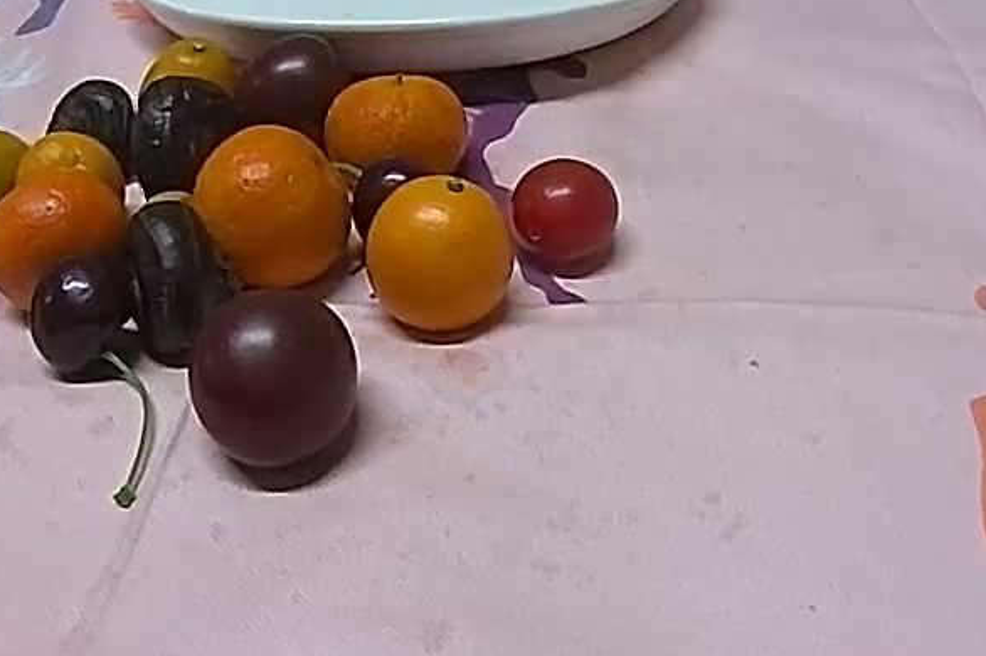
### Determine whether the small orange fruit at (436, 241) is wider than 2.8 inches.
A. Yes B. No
B

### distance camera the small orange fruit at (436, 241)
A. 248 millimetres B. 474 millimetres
A

